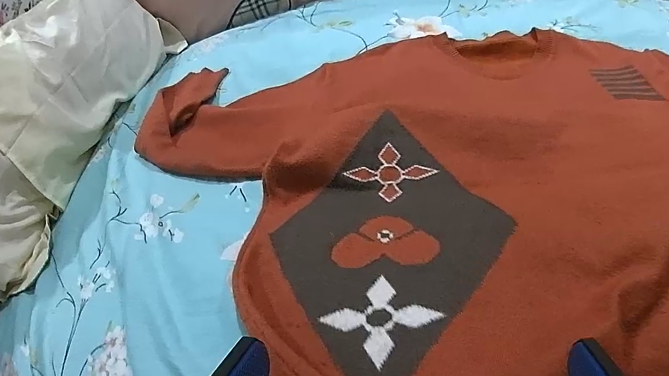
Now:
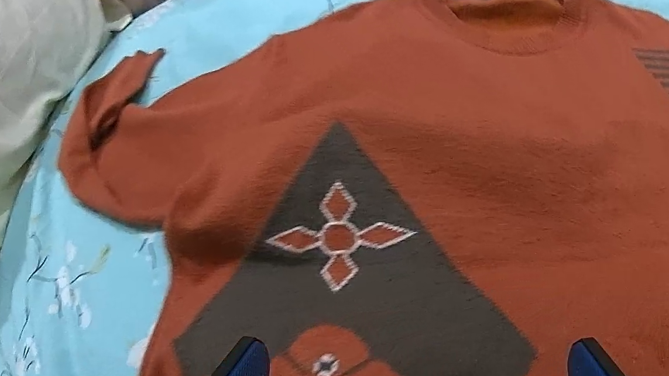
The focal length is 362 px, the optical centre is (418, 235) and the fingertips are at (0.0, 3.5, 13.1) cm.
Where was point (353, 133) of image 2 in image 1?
[397, 116]
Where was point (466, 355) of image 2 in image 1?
[474, 227]
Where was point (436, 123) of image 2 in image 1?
[450, 113]
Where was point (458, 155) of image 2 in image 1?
[465, 130]
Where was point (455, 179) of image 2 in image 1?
[462, 141]
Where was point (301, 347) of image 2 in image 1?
[367, 227]
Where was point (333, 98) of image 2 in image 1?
[378, 99]
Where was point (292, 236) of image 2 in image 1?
[359, 172]
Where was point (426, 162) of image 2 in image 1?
[445, 134]
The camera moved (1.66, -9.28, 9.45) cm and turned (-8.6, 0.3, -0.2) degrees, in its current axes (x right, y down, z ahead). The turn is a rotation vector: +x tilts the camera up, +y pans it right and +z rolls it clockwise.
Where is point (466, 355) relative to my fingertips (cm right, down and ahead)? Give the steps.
Same point in image 1: (474, 227)
Lens distortion: small
Corrected for the turn = (474, 227) rotated by (8.6, -0.3, 0.2) degrees = (473, 172)
Parallax in y = 172 − 355 = -183 px
Pixels from centre = 172 − 235 = -63 px
Depth = (focal length × move down − pixels from centre × move ahead) ÷ parallax = (362 × (-9.28) − (-63) × 9.45) ÷ (-183) = (-3359.36 − (-595.35)) ÷ (-183) = -2764.01 ÷ (-183) = 15.1 cm
Right of the camera ≈ 2.1 cm
Down from the camera ≈ 5.3 cm
From the fingertips = (right, down, depth) − fingertips = (2.1, 5.3, 15.1) − (0.0, 3.5, 13.1) = (2.1, 1.8, 2.0) cm
Between the fingers? no
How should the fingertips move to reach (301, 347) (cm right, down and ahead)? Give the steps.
Same point in image 1: (367, 227)
Lens distortion: small
Corrected for the turn = (367, 227) rotated by (8.6, -0.3, 0.2) degrees = (364, 172)
Parallax in y = 172 − 347 = -175 px
Pixels from centre = 172 − 235 = -63 px
Depth = (focal length × move down − pixels from centre × move ahead) ÷ parallax = (362 × (-9.28) − (-63) × 9.45) ÷ (-175) = (-3359.36 − (-595.35)) ÷ (-175) = -2764.01 ÷ (-175) = 15.8 cm
Right of the camera ≈ -5.5 cm
Down from the camera ≈ 5.2 cm
From the fingertips = (right, down, depth) − fingertips = (-5.5, 5.2, 15.8) − (0.0, 3.5, 13.1) = (-5.5, 1.7, 2.7) cm
Between the fingers? no
